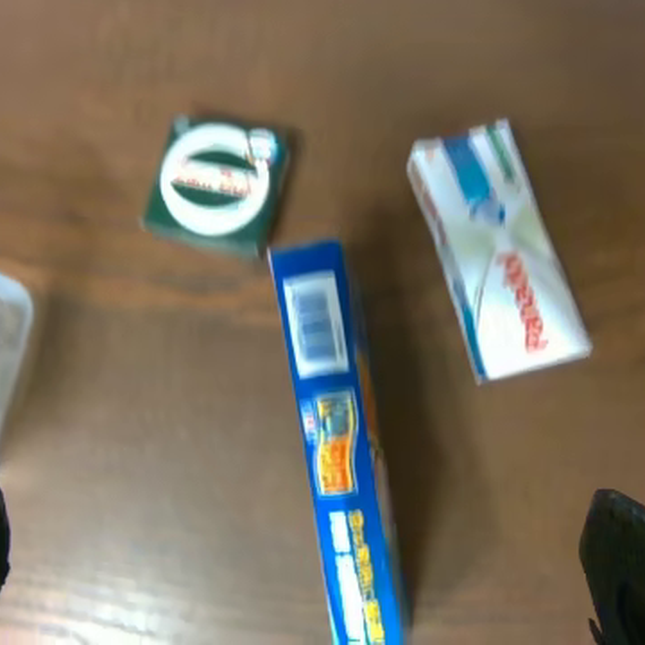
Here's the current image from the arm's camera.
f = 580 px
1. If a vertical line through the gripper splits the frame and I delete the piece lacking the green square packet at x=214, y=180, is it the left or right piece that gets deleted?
right
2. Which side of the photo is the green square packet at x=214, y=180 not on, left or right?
right
